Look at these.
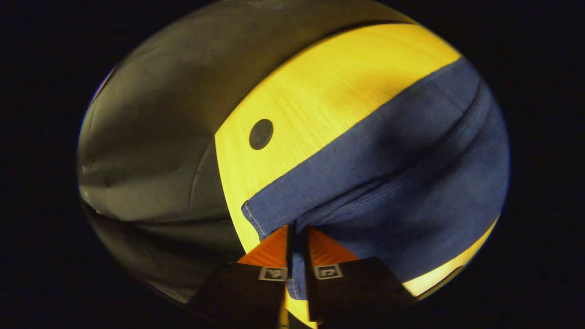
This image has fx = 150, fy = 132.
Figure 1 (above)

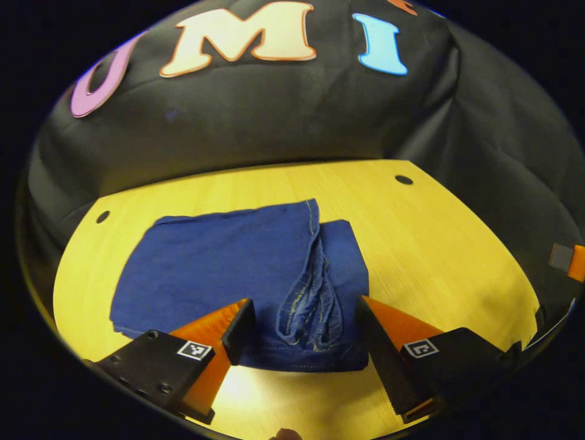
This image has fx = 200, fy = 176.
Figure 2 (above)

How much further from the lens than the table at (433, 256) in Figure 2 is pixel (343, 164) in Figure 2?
Pixel (343, 164) in Figure 2 sits deeper in the scene than the table at (433, 256) in Figure 2, by 24.0 centimetres.

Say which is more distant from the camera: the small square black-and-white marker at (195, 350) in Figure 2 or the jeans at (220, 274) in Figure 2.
Depth comparison of the small square black-and-white marker at (195, 350) in Figure 2 and the jeans at (220, 274) in Figure 2: the farther is the jeans.

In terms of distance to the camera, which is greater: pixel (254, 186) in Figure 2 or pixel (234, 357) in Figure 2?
Between pixel (254, 186) in Figure 2 and pixel (234, 357) in Figure 2, the more distant from the lens is pixel (254, 186) in Figure 2.

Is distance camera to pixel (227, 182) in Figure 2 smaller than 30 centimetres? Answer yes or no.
No.

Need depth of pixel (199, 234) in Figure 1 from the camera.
The z-distance from the camera to pixel (199, 234) in Figure 1 is 44.3 centimetres.

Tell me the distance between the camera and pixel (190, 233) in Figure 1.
Pixel (190, 233) in Figure 1 lies at roughly 42.4 centimetres from the camera.

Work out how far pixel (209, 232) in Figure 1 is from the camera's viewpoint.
The depth of pixel (209, 232) in Figure 1 is 47.0 centimetres.

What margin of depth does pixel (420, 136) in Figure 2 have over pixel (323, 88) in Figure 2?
The distance from the camera to pixel (420, 136) in Figure 2 exceeds that to pixel (323, 88) in Figure 2 by 11.1 centimetres.

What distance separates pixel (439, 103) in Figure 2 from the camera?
The distance between the camera and pixel (439, 103) in Figure 2 comes out to 36.2 centimetres.

